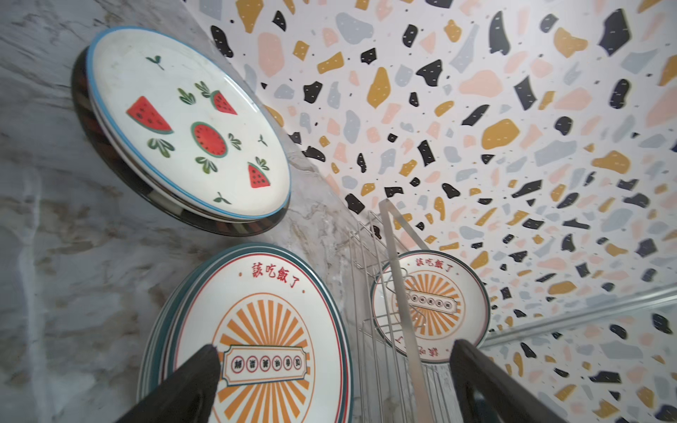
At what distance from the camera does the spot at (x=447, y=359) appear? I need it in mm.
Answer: That's 324 mm.
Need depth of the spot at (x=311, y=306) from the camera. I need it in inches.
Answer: The camera is 10.8 in from the spot at (x=311, y=306).
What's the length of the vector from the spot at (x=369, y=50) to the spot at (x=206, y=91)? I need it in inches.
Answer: Somewhere around 11.3 in.
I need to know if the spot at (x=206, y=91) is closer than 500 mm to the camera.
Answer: Yes.
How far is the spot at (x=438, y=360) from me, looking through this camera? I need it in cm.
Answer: Around 32.7 cm.
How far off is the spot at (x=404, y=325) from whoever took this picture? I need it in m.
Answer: The spot at (x=404, y=325) sits about 0.264 m away.
